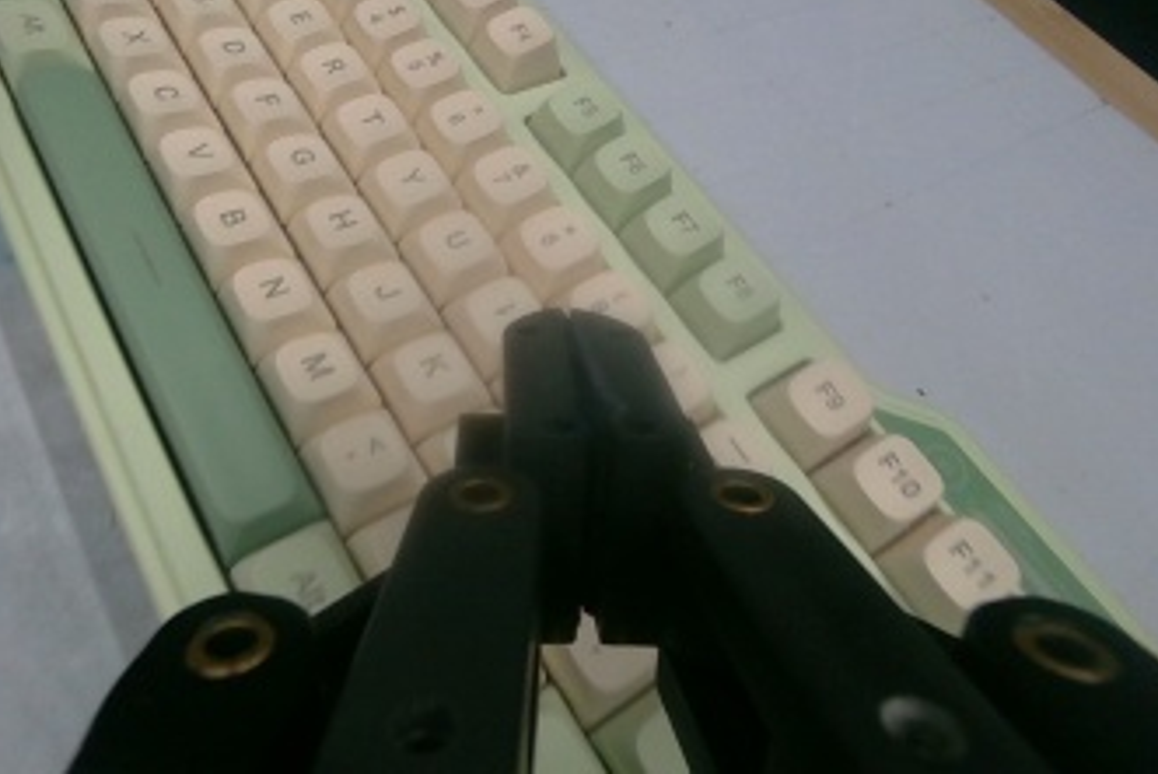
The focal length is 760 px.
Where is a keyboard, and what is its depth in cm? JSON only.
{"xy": [323, 169], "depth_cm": 16.1}
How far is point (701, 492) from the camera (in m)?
0.074
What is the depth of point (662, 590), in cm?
7.9
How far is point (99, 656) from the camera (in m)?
0.132
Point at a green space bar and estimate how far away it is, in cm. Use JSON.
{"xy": [243, 474], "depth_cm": 12.6}
